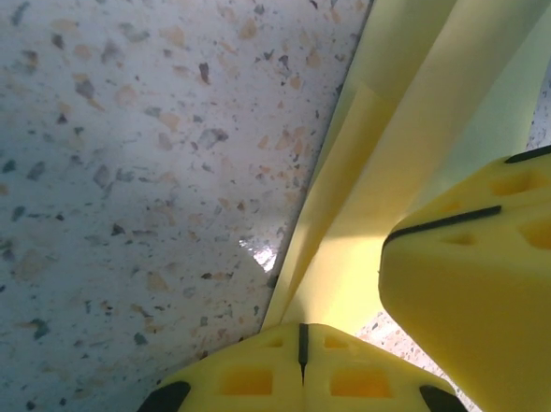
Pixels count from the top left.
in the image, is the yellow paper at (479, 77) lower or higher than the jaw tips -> higher
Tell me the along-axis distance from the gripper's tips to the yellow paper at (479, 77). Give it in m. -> ~0.054 m
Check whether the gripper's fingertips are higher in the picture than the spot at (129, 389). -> yes
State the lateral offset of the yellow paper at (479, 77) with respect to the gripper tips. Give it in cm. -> 5.4 cm to the right
